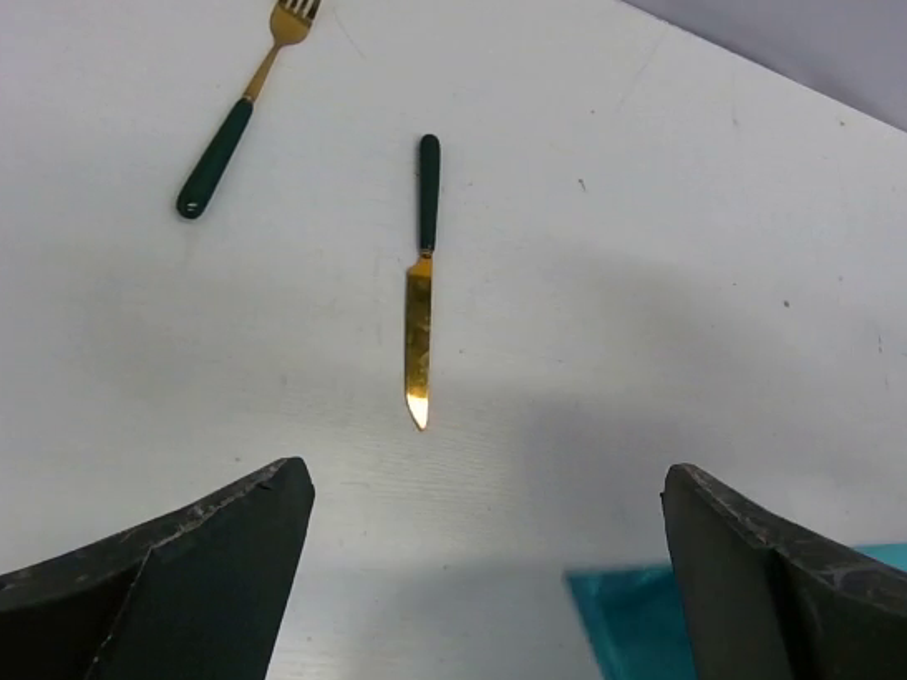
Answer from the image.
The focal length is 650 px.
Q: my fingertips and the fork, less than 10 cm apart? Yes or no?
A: no
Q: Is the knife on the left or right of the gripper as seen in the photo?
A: left
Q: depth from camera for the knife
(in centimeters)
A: ~42.0 cm
